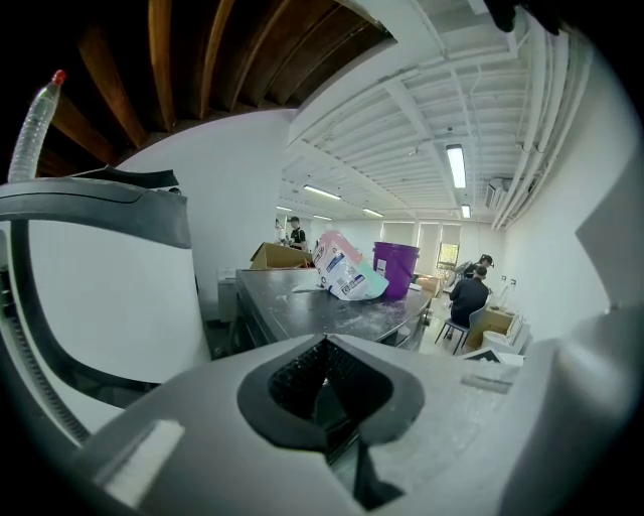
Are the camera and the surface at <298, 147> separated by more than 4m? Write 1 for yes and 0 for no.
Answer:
0
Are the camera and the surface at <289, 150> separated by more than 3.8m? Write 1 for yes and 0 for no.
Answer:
0
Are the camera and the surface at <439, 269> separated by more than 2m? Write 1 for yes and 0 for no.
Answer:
1
